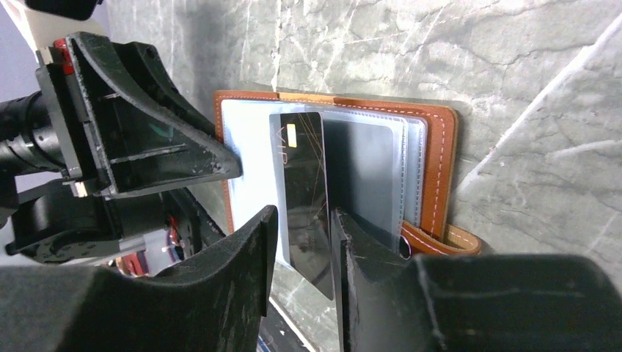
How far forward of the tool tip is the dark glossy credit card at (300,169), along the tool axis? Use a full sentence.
For the fingertips to be even with the dark glossy credit card at (300,169), the arm must advance 1.7 cm.
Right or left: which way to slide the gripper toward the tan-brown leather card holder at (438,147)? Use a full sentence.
Relative to the end effector, the tan-brown leather card holder at (438,147) falls on the right.
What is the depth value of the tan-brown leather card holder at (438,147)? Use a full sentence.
The scene depth at the tan-brown leather card holder at (438,147) is 10.7 cm.
